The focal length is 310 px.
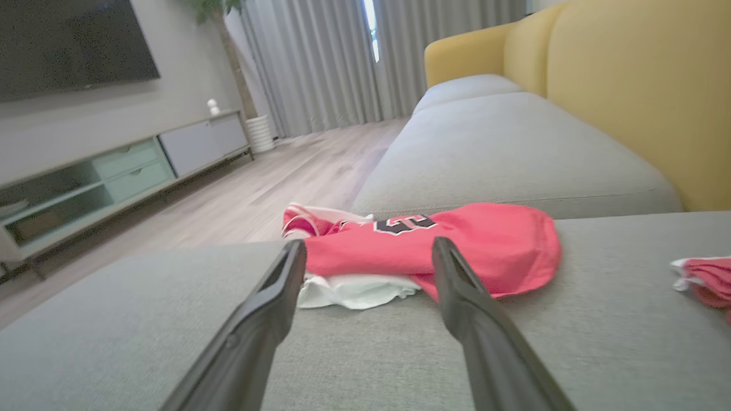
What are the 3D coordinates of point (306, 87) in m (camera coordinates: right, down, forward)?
(-0.705, -1.403, 3.779)

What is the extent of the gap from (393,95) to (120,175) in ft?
8.838

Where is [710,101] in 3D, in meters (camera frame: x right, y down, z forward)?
(0.490, -0.149, 0.423)

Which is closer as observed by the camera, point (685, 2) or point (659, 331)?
point (659, 331)

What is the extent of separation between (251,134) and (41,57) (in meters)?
1.638

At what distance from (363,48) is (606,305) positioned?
145.50 inches

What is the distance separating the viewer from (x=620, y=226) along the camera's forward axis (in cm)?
32.3

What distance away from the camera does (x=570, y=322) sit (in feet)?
0.695

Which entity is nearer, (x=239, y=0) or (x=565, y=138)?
(x=565, y=138)

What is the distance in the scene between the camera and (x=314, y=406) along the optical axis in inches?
7.56

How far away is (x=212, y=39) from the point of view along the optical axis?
3218mm

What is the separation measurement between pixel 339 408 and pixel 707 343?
0.233 m

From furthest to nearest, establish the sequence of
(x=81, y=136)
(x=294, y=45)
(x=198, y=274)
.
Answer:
(x=294, y=45)
(x=81, y=136)
(x=198, y=274)

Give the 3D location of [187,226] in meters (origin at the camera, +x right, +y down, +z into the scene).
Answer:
(-1.006, 0.122, 1.745)

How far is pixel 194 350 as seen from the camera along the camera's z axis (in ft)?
0.863

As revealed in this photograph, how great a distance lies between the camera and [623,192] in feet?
1.522

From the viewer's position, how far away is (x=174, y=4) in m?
2.790

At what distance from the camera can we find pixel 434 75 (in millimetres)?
2617

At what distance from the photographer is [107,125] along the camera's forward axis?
215.7 centimetres

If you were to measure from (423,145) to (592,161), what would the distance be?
37.3 centimetres

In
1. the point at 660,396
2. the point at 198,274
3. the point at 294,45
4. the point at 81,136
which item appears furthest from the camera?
the point at 294,45

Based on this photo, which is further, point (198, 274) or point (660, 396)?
point (198, 274)

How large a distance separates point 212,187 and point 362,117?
6.427 feet
